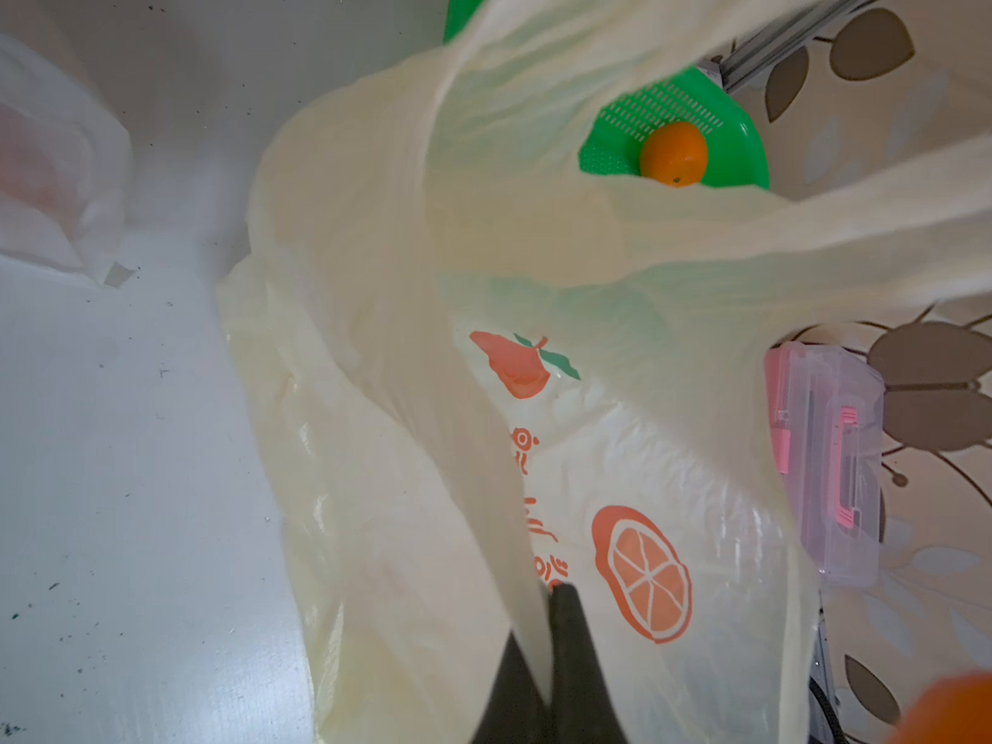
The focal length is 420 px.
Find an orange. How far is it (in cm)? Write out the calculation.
Location: (674, 156)
Edge pixels: (645, 142), (707, 163)
Span in pixels = sqrt((707 - 645)**2 + (163 - 142)**2) = 65 px
Physical span ~ 7.3 cm
Distance from the camera = focal length * physical span / span in pixels = 420 * 7.3 / 65 = 47.2 cm
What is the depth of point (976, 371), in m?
0.476
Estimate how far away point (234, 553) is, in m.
0.284
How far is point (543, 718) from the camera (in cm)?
6.4
